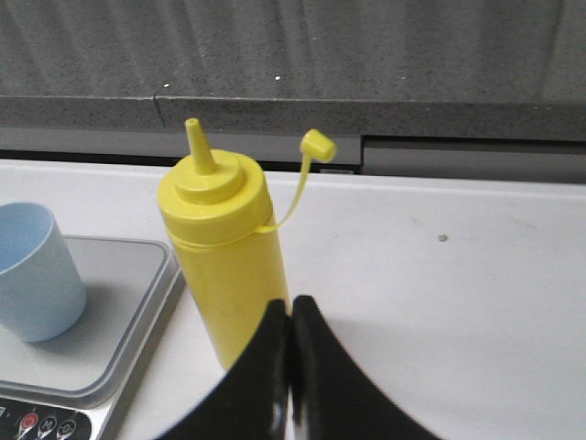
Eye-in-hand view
Operator: find the forward offset of the bottle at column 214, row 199 from the fingertips along the gripper's pointing direction
[A] 8.5 cm [B] 12.0 cm
Robot: [B] 12.0 cm
Operator: Distance the end effector must still advance to draw even with the cup?
[A] 35.5 cm [B] 16.6 cm
Robot: [B] 16.6 cm
Operator: what correction lines the end effector up with the scale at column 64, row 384? horizontal and vertical
[A] right by 15.8 cm, then down by 15.0 cm [B] left by 15.8 cm, then up by 15.0 cm [C] left by 15.8 cm, then down by 15.0 cm [D] right by 15.8 cm, then up by 15.0 cm
Robot: [C] left by 15.8 cm, then down by 15.0 cm
Operator: Do we move right or left to line up with the bottle?
[A] right [B] left
Robot: [B] left
Operator: Looking at the image, is the cup situated on the gripper's left or right?
[A] left [B] right
Robot: [A] left
Operator: find the forward offset of the scale from the fingertips along the gripper's pointing direction
[A] 15.0 cm [B] 63.4 cm [C] 30.9 cm [D] 130.1 cm
Robot: [A] 15.0 cm
